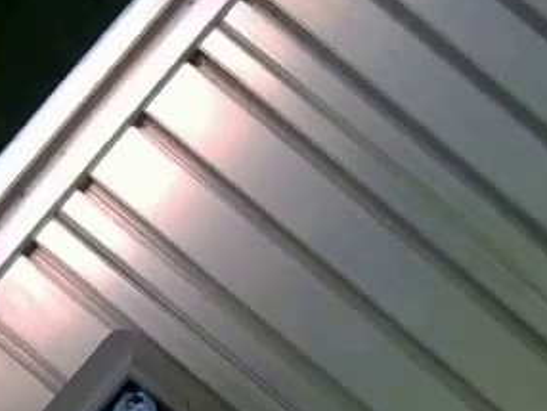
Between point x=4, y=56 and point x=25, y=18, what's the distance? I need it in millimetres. About 69 millimetres.
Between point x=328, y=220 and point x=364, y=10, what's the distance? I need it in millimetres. About 103 millimetres.
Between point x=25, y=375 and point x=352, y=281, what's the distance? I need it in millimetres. About 158 millimetres.
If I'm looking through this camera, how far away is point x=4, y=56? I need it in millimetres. About 1162 millimetres.
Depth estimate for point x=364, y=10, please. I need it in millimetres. About 385 millimetres.
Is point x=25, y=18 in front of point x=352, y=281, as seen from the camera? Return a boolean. False
